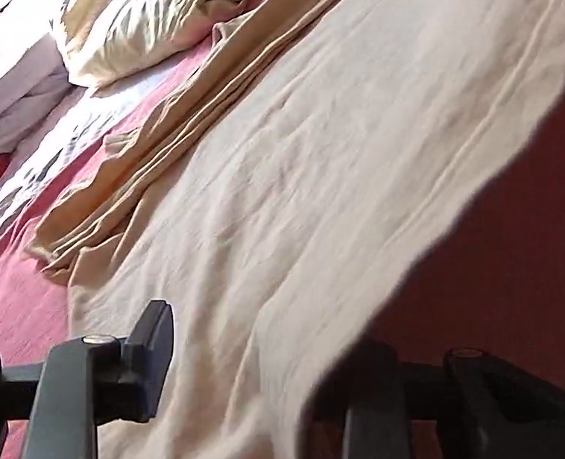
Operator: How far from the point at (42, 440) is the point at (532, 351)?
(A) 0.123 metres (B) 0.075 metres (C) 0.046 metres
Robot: A
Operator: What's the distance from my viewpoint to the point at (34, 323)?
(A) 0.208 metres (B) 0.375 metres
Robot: B
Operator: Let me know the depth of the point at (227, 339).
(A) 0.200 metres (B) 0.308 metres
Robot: A
